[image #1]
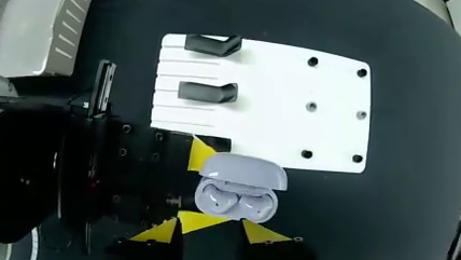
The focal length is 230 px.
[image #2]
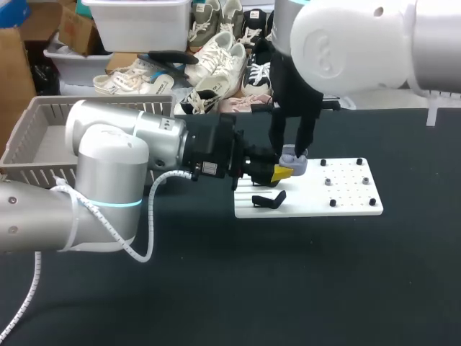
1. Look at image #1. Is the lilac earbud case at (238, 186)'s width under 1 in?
No
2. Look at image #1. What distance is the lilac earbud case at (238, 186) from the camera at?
Roughly 5.0 in.
